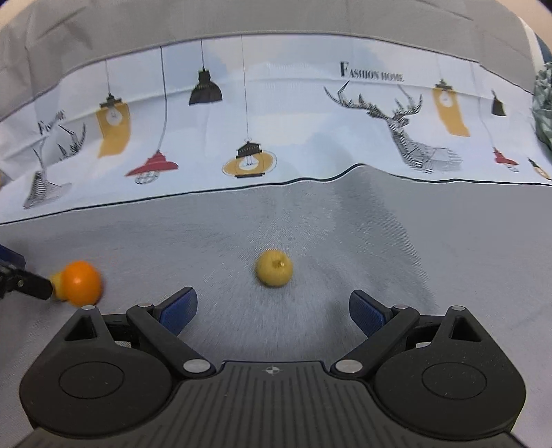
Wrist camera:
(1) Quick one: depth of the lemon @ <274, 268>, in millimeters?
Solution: 175 mm.
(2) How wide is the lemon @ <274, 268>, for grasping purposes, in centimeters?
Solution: 2.7 cm.
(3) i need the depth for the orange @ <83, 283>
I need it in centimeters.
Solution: 15.5 cm.
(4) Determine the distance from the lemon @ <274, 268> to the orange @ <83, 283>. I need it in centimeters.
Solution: 14.8 cm.
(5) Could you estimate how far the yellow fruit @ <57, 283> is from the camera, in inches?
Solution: 6.4 in.
